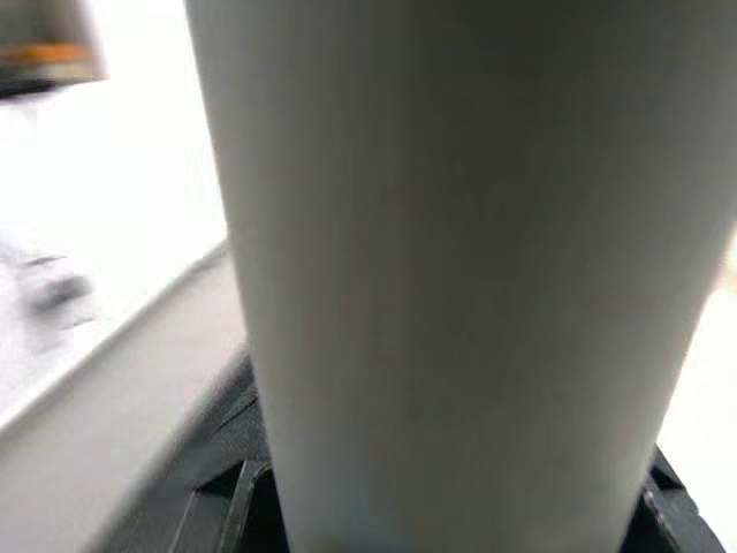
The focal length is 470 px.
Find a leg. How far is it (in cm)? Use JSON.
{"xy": [461, 264], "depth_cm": 4.1}
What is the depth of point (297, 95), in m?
0.039
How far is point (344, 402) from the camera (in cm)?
5.1
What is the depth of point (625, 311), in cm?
4.5
